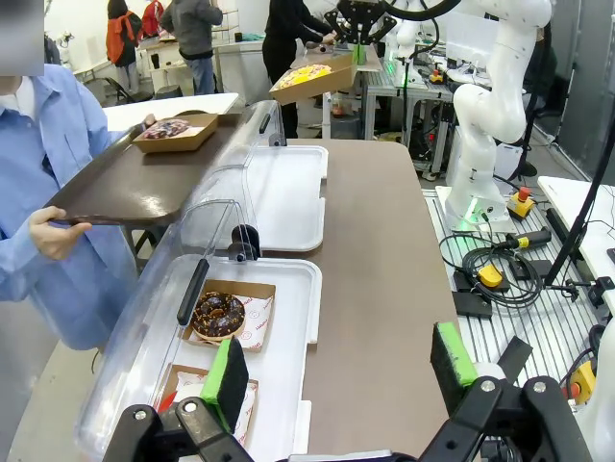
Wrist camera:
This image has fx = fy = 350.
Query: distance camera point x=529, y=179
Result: I'd say 250.6 cm.
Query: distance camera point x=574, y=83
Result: I'd say 252.4 cm.
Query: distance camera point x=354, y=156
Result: I'd say 104.2 cm.
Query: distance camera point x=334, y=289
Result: I'd say 64.3 cm.
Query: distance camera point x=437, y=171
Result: I'd say 264.3 cm.
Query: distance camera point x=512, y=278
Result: I'd say 83.1 cm.
